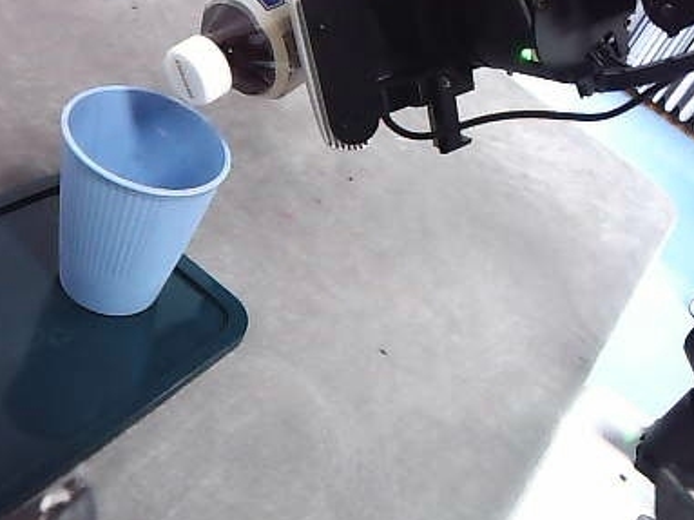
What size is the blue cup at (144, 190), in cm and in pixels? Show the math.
Real span: about 12.3 cm
Edge pixels: (141, 309), (147, 90)
Apparent span = sqrt((147 - 141)^2 + (309 - 90)^2) = 219 px
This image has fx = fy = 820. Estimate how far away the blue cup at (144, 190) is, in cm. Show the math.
Depth = focal length * real span / apparent span = 820 * 12.3 / 219 = 46.1 cm
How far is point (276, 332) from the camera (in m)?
0.526
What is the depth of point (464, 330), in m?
0.612
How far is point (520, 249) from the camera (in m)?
0.725
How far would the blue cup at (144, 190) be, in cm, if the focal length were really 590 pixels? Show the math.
Depth = focal length * real span / apparent span = 590 * 12.3 / 219 = 33.1 cm
